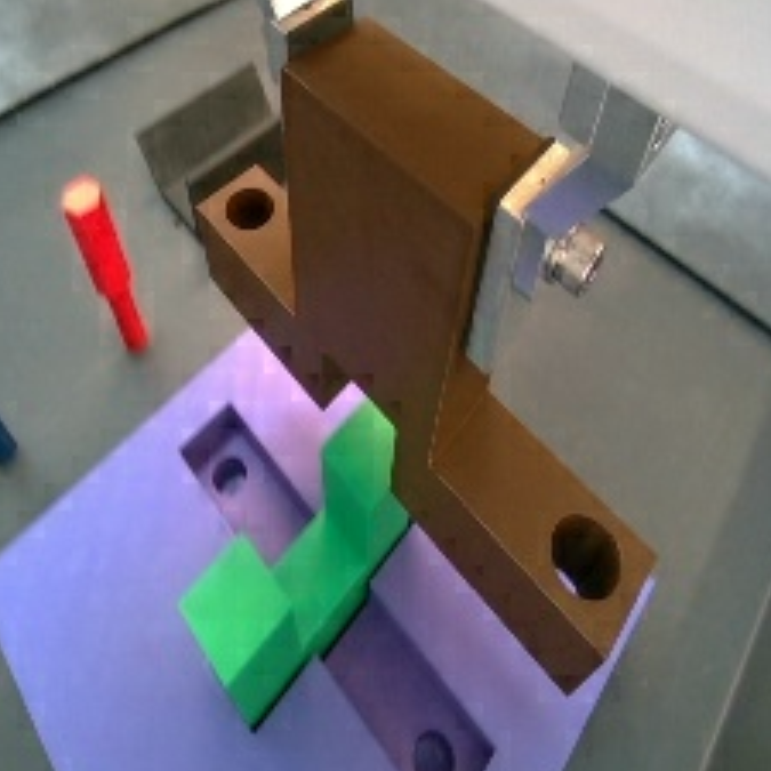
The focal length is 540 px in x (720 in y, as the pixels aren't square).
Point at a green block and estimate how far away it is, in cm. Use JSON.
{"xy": [238, 611], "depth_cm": 19.2}
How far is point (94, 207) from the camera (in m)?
0.303
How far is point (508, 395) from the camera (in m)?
0.367
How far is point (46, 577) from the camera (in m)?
0.250
